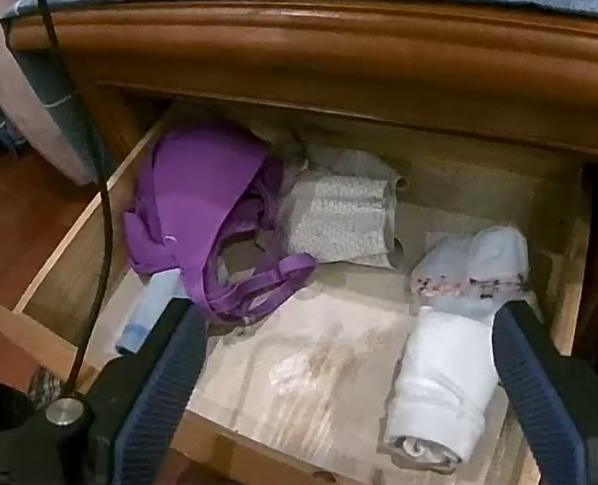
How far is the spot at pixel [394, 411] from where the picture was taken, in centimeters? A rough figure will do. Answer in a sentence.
The estimated depth of the spot at pixel [394, 411] from the camera is 28 cm.
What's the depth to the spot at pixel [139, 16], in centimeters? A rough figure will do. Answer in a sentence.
The range from the camera to the spot at pixel [139, 16] is 27 cm.
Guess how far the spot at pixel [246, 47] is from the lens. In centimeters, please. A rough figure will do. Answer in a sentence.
Looking through the camera, the spot at pixel [246, 47] is about 24 cm away.
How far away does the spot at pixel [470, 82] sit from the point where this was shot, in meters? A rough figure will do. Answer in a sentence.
The distance from the camera to the spot at pixel [470, 82] is 0.20 m.
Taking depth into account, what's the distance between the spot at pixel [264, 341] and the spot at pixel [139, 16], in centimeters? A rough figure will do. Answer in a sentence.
Measured point to point, the spot at pixel [264, 341] and the spot at pixel [139, 16] are 24 cm apart.
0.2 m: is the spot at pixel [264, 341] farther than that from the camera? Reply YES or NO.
YES
